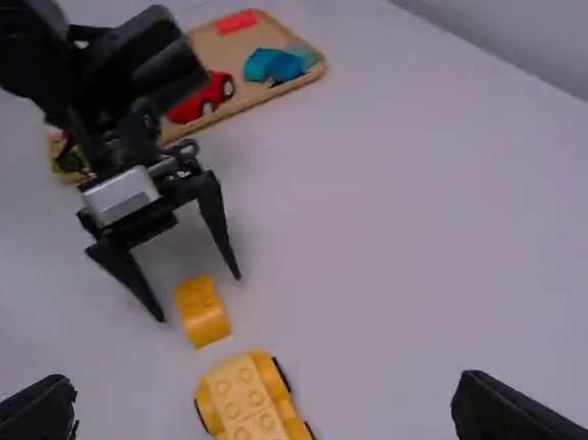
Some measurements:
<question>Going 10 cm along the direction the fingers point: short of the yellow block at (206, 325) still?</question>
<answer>Yes</answer>
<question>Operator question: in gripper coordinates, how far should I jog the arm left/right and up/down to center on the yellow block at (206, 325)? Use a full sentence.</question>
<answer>The alignment correction needed for the yellow block at (206, 325) in the gripper's own frame is 4.5 cm to the left and 11.2 cm down.</answer>
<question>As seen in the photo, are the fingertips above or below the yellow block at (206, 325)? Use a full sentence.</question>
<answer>The fingertips appear below the yellow block at (206, 325) in the photo.</answer>
